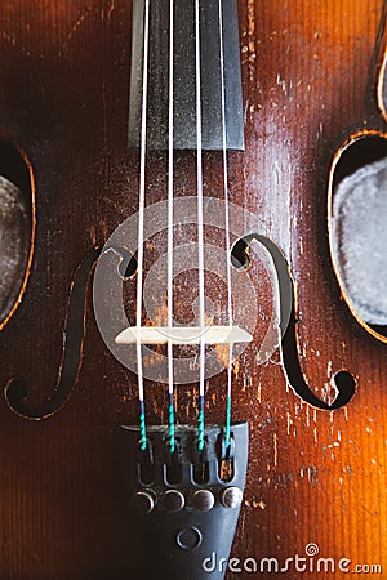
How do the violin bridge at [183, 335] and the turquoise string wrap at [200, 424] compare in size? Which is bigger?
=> the violin bridge
